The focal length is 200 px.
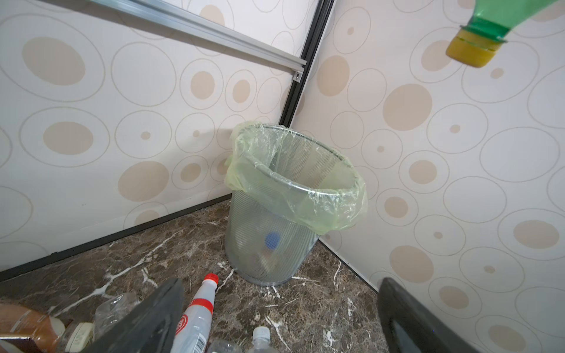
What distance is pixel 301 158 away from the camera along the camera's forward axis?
0.538 metres

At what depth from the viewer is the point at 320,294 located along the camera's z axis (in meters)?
0.493

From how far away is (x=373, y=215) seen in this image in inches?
23.51

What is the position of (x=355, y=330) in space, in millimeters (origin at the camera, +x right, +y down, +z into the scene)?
(170, 328, 450)

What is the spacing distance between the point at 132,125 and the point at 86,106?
0.070 m

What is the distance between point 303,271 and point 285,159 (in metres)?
0.286

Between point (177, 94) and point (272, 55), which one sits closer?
point (177, 94)

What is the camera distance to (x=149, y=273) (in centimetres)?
40.2

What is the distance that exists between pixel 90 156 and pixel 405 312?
49.8cm

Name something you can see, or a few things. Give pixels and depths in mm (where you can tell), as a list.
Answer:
- brown bottle (27, 324)
- pale green bag (293, 186): 302 mm
- blue cap (272, 239): 386 mm

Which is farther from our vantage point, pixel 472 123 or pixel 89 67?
pixel 472 123

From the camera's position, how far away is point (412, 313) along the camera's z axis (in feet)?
0.233

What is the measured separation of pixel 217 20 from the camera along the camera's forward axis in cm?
39.3

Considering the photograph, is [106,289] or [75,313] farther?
[106,289]

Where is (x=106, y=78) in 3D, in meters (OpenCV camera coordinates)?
(-0.285, -0.150, 0.324)

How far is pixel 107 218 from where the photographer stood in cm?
44.5

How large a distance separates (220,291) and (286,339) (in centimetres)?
16.1

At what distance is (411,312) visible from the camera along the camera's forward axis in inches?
2.81
